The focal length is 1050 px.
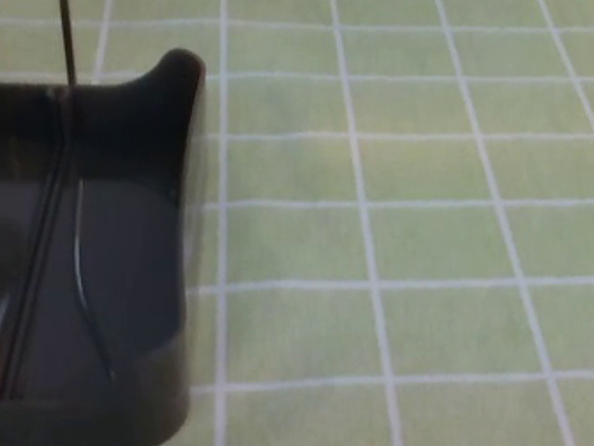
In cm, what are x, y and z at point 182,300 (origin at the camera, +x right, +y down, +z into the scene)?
(-3.4, 2.3, 32.0)

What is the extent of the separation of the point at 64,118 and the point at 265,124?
74mm

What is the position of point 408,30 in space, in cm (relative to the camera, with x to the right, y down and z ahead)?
(5.0, -8.7, 47.5)

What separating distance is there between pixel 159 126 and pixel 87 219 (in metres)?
0.052

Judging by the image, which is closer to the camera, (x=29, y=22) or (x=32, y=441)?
(x=32, y=441)

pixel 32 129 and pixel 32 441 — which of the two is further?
pixel 32 129

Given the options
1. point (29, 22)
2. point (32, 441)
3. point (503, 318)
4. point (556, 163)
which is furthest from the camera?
point (29, 22)

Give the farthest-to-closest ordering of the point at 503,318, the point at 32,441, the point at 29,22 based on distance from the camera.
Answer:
1. the point at 29,22
2. the point at 503,318
3. the point at 32,441

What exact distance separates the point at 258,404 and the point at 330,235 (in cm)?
7.8

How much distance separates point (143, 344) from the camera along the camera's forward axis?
0.328 m

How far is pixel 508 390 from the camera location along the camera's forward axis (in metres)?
0.316

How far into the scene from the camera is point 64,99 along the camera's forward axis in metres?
0.402

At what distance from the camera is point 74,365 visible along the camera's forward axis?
0.321 metres

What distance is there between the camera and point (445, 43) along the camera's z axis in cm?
46.9

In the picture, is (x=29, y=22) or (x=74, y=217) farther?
(x=29, y=22)

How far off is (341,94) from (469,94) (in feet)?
0.178

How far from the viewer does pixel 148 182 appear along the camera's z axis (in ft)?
1.272

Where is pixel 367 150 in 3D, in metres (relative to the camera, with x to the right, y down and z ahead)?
(0.027, -0.028, 0.405)

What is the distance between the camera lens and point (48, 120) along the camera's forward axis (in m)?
0.403

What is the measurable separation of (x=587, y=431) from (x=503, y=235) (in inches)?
3.43

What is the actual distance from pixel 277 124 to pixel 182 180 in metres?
0.062

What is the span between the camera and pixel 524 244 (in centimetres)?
36.7

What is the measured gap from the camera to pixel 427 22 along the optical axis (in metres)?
0.481
